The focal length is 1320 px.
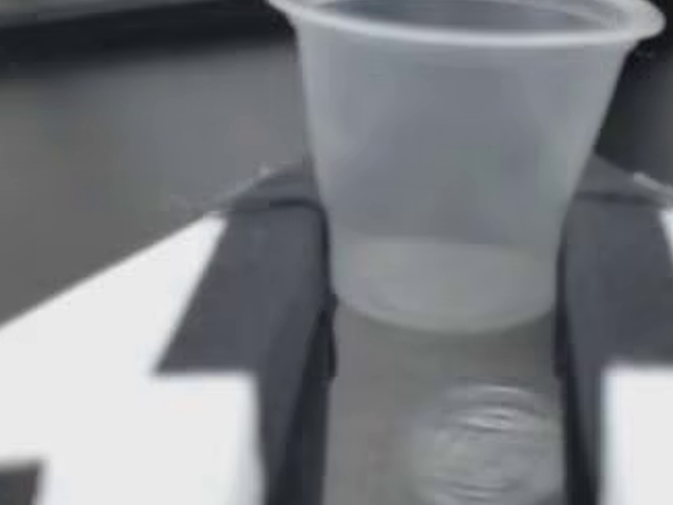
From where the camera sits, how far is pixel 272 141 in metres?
0.55

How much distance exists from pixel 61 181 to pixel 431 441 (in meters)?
0.23

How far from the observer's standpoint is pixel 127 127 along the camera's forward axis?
57.9 centimetres

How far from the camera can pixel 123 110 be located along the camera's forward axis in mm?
592

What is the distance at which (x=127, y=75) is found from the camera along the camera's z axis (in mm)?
616

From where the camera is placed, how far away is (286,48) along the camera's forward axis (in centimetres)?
60.8

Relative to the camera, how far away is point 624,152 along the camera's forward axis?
491 mm

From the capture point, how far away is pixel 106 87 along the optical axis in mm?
611

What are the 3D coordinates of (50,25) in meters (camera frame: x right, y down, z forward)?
(-0.139, -0.111, 0.649)

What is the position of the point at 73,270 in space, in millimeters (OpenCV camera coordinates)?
(-98, 6, 502)

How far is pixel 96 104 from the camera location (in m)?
0.60

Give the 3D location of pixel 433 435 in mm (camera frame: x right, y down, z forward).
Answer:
(29, 55, 399)

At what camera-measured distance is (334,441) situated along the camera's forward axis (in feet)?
1.33

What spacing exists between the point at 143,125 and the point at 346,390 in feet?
0.67
